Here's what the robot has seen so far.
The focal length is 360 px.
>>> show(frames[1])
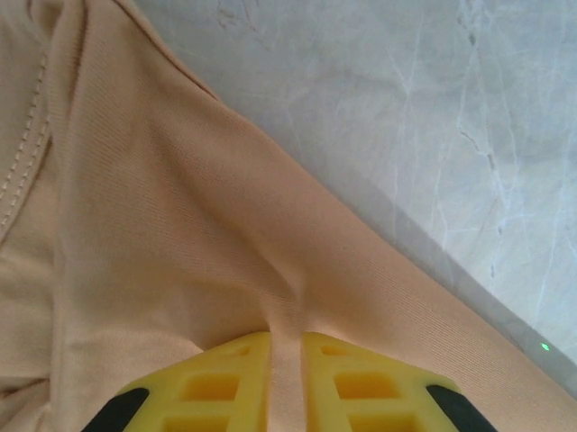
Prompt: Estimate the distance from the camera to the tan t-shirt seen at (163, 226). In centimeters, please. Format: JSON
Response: {"value_cm": 8.5}

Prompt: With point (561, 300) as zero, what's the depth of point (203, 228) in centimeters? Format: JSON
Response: {"value_cm": -3.7}

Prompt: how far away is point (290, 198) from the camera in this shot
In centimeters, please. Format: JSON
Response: {"value_cm": 8.8}

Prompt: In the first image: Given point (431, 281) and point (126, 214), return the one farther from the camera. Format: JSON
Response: {"value": "point (431, 281)"}

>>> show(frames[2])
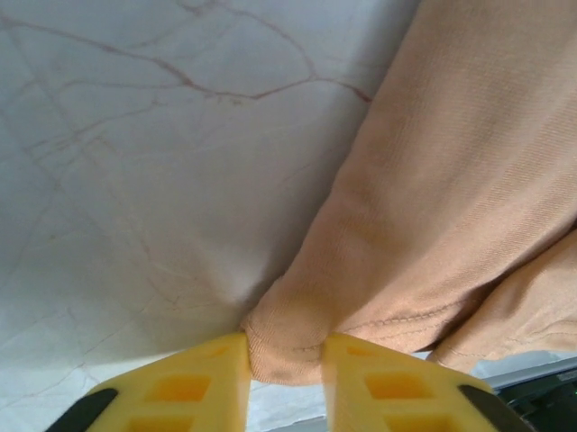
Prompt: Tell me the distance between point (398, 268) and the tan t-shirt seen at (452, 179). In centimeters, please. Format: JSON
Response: {"value_cm": 2.4}

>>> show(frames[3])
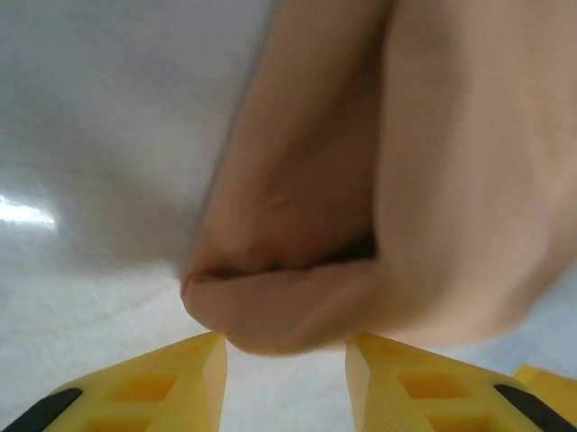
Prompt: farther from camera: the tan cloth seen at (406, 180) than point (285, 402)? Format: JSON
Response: {"value": false}

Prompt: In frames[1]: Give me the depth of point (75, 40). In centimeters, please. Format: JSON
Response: {"value_cm": 6.9}

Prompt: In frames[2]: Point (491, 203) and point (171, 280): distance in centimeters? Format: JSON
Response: {"value_cm": 7.4}

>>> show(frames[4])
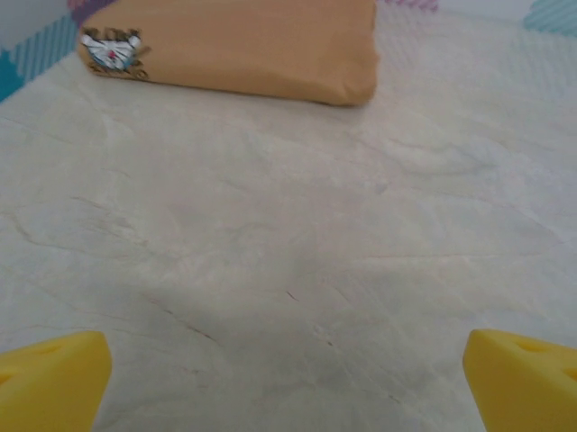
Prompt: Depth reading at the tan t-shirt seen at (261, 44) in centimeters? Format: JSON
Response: {"value_cm": 24.6}

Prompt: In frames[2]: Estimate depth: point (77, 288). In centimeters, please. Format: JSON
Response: {"value_cm": 6.7}

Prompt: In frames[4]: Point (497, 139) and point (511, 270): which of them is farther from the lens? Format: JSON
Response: {"value": "point (497, 139)"}

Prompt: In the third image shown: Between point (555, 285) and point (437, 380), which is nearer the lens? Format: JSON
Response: {"value": "point (437, 380)"}

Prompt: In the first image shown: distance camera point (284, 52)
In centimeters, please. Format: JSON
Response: {"value_cm": 7.6}

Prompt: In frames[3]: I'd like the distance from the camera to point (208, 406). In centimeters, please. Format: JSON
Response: {"value_cm": 7.5}

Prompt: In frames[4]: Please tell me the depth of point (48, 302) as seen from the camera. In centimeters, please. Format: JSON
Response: {"value_cm": 15.4}

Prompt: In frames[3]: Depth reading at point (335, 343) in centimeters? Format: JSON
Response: {"value_cm": 9.8}

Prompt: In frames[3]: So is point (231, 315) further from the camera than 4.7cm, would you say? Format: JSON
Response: {"value": true}

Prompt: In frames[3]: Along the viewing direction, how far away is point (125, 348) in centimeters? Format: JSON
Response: {"value_cm": 11.4}

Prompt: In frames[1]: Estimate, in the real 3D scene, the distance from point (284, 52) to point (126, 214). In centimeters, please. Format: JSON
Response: {"value_cm": 5.1}

